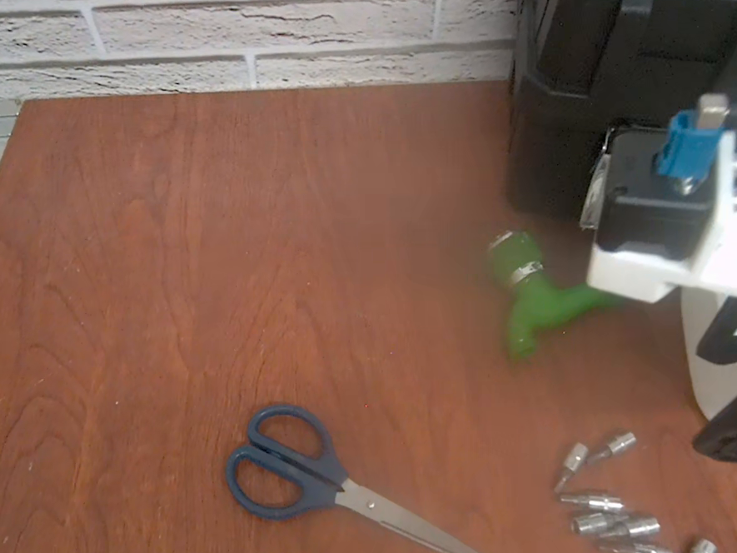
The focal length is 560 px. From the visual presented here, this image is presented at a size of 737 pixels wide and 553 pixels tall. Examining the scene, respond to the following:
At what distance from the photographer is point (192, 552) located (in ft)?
0.99

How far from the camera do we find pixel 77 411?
352 millimetres

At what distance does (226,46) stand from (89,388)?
0.34 meters

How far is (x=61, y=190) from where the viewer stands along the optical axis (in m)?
0.47

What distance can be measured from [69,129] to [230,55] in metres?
0.17

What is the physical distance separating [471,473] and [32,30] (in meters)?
0.53

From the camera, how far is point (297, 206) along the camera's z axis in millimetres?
467

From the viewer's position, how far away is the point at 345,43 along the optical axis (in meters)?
0.57

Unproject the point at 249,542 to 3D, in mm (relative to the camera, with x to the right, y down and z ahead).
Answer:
(-69, 144, 307)

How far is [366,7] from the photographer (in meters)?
0.55

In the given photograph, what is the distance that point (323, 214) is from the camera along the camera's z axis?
462 millimetres

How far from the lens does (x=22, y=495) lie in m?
0.32

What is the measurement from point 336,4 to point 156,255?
0.28 m

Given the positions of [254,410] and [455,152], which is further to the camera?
[455,152]

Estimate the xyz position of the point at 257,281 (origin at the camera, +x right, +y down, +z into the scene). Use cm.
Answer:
(-8.4, 0.5, 42.0)

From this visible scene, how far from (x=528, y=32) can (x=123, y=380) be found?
14.11 inches

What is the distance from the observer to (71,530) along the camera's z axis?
1.007 feet

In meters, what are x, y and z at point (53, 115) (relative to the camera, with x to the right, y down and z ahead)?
(-0.298, -0.140, 0.532)

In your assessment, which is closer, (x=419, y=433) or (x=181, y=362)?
(x=419, y=433)

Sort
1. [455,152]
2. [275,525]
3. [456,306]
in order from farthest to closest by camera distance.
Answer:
[455,152], [456,306], [275,525]

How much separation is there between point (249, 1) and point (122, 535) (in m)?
0.44

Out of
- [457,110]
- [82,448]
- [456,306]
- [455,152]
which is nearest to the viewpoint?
[82,448]

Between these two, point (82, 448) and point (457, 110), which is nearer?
point (82, 448)
